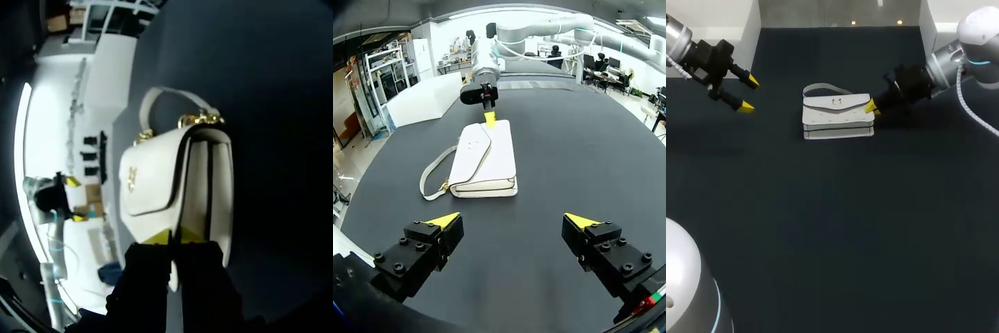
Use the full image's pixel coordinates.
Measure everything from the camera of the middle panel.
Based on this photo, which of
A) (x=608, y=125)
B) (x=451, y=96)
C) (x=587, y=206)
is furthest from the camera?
(x=451, y=96)

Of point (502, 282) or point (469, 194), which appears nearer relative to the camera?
point (502, 282)

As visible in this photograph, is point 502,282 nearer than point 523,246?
Yes

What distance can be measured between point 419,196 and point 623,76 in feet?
17.307

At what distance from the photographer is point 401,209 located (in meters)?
0.297

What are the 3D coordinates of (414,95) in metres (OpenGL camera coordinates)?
(-0.389, 0.315, -0.524)

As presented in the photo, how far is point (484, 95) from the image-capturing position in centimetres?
38.3

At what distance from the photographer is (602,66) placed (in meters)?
2.616

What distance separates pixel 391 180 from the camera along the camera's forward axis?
14.53 inches

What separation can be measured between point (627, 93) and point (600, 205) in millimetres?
5093

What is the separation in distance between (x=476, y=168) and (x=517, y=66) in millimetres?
1788

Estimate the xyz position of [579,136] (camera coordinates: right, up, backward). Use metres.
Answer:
(0.256, 0.096, -0.420)

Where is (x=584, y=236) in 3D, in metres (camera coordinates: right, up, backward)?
(0.050, -0.042, -0.069)

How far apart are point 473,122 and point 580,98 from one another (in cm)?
60.2

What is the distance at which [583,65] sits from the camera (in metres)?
1.496

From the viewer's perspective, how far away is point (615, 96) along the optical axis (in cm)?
265.7

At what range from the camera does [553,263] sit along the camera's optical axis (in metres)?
0.193

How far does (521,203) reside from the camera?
0.941 feet

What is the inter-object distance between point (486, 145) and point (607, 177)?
31.3 cm

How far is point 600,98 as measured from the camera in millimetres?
683

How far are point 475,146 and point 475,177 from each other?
0.311 ft

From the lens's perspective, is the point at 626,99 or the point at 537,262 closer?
the point at 537,262

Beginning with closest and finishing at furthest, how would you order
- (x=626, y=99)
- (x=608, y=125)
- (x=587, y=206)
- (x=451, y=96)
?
1. (x=587, y=206)
2. (x=608, y=125)
3. (x=451, y=96)
4. (x=626, y=99)
